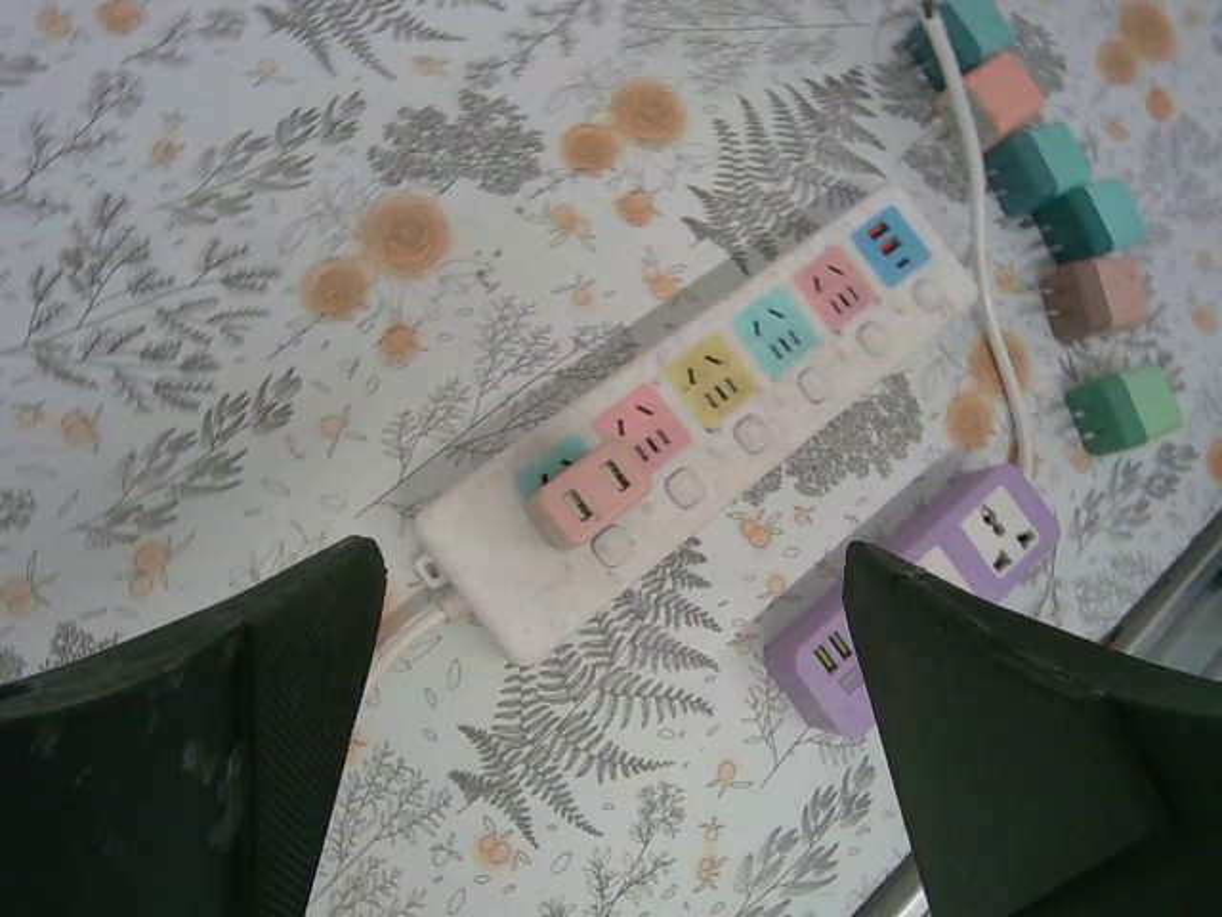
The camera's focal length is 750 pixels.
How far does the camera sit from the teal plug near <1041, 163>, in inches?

It's 16.4 inches away.

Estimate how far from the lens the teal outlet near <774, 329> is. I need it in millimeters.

I'd estimate 354 millimeters.

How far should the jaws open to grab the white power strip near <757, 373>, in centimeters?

Just about 7.5 centimeters.

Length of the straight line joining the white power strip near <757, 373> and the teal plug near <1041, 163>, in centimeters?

~22.6 centimeters

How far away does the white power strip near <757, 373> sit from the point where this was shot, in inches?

I'd estimate 13.7 inches.

